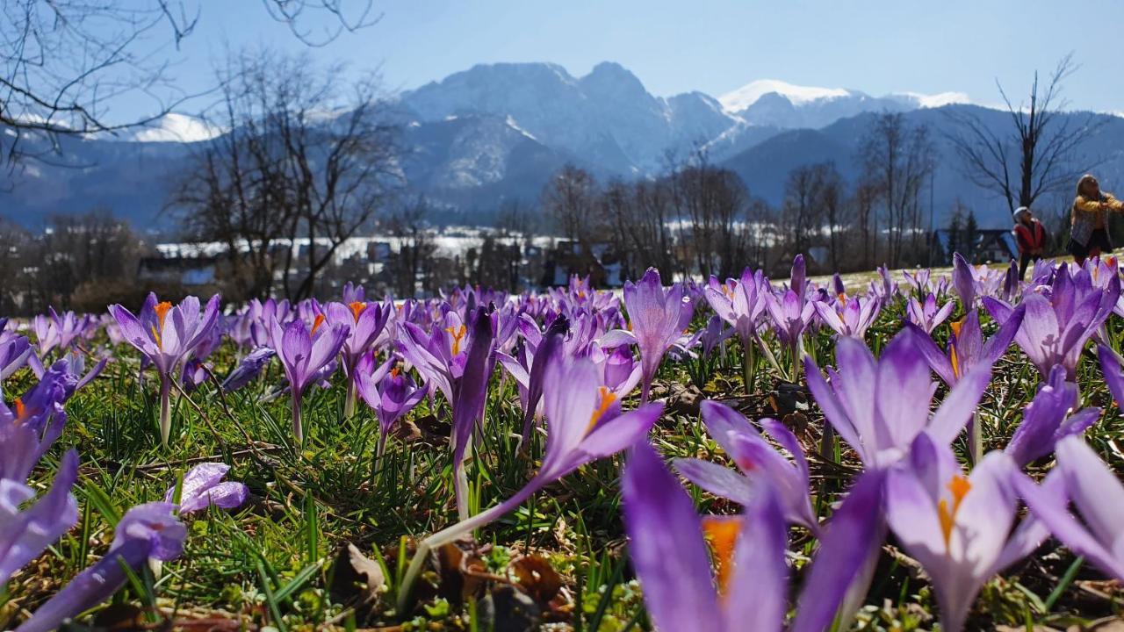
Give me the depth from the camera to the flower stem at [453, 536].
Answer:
Approximately 10.7 inches
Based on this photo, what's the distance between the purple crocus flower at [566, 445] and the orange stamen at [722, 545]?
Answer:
Approximately 2.7 inches
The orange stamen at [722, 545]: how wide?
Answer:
Approximately 0.2 inches
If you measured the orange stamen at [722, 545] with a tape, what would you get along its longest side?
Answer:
Approximately 0.8 inches
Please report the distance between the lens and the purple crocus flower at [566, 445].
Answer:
Approximately 10.2 inches
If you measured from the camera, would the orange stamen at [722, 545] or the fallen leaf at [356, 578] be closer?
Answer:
The orange stamen
